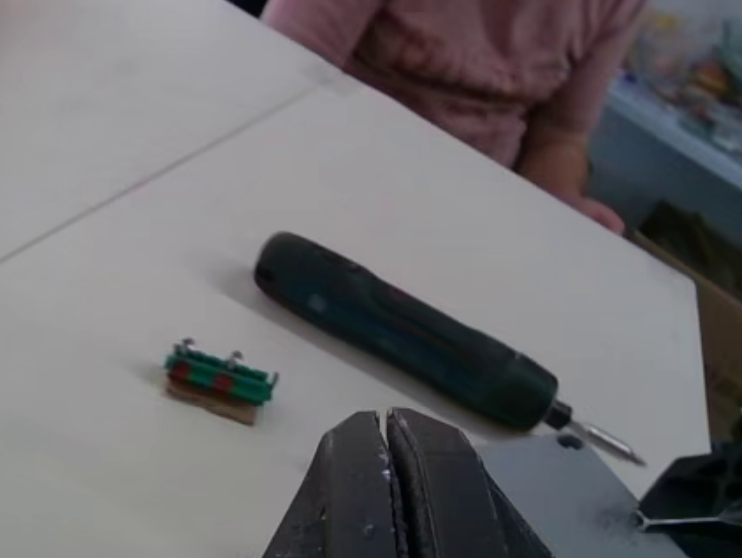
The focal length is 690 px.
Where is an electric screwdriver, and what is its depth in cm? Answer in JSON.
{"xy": [408, 331], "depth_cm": 35.3}
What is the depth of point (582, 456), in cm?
18.9
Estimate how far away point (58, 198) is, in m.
0.357
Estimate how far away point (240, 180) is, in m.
0.443
